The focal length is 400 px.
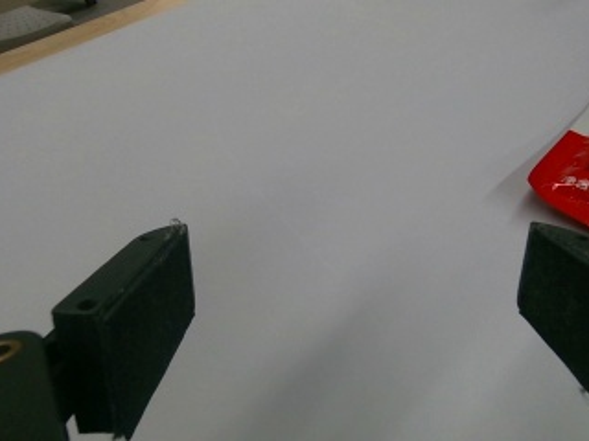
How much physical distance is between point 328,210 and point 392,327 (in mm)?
68

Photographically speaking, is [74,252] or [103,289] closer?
[103,289]

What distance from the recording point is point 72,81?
302 millimetres

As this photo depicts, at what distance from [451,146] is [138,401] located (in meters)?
0.204

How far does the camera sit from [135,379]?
0.073 meters

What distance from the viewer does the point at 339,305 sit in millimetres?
169

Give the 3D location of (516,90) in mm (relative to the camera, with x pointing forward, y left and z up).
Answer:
(248, -142, 83)

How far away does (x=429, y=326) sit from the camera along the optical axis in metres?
0.160

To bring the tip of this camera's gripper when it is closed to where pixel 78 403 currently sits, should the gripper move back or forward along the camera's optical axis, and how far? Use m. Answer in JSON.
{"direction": "back", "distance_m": 0.046}

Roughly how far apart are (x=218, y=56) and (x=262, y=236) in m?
0.178

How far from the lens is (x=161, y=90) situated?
284 millimetres

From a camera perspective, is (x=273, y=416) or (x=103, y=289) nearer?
(x=103, y=289)

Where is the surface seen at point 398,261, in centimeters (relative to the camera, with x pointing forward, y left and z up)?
(18.0, -4.7, -1.9)

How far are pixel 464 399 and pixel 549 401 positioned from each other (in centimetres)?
3.0

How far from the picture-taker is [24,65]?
32.5 centimetres

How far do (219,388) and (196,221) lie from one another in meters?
0.086

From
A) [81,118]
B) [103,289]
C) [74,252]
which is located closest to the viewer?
[103,289]

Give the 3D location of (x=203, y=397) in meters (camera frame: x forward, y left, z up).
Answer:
(0.152, 0.034, -0.067)

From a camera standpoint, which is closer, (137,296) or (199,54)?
(137,296)

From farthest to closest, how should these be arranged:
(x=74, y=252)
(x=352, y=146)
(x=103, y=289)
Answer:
(x=352, y=146), (x=74, y=252), (x=103, y=289)

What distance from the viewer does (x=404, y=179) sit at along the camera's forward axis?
0.210m

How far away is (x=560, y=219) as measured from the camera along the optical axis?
0.605 feet

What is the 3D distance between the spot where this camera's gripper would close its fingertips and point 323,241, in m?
0.078

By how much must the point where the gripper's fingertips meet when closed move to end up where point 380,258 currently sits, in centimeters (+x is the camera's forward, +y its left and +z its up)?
(6.9, -2.4, -1.0)

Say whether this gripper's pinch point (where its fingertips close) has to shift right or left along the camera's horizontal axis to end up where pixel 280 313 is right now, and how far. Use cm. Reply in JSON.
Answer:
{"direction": "left", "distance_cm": 2.1}

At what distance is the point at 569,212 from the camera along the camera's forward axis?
0.174 m

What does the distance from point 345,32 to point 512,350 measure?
0.261 m
